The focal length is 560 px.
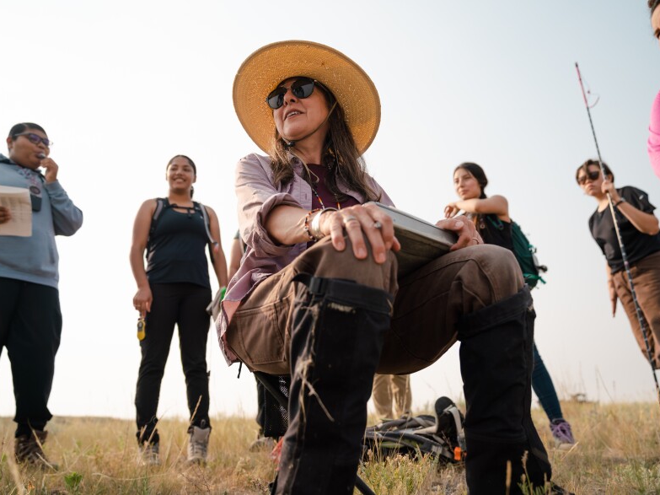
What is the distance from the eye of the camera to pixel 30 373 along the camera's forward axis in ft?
12.8

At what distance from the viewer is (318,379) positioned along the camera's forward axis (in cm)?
132

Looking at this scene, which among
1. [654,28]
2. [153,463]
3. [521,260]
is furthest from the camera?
[521,260]

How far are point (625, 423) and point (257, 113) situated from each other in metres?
4.55

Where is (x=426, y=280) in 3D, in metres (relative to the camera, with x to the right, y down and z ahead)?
(0.32, 0.11, 1.84)

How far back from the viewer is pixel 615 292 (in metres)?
5.61

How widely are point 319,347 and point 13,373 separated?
342 cm

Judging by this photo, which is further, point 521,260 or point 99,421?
point 99,421

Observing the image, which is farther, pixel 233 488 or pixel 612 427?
pixel 612 427

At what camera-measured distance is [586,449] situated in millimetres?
4293

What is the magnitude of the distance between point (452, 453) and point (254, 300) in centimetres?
219

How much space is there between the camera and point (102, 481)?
9.00 ft

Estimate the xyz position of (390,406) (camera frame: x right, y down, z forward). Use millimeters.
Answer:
(658, 1718, 6064)

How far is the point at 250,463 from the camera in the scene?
3.91 m

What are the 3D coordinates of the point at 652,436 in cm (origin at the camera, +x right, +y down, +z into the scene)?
(266, 155, 459)

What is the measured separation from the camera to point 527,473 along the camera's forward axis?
5.29 ft

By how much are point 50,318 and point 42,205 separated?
0.91 metres

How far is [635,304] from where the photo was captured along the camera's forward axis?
4978mm

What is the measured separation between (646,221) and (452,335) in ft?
13.2

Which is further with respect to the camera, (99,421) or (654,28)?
(99,421)

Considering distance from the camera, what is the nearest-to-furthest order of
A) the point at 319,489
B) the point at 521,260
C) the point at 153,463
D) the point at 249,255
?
1. the point at 319,489
2. the point at 249,255
3. the point at 153,463
4. the point at 521,260

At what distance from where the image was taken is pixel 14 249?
4.00m

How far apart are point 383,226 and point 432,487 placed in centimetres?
206
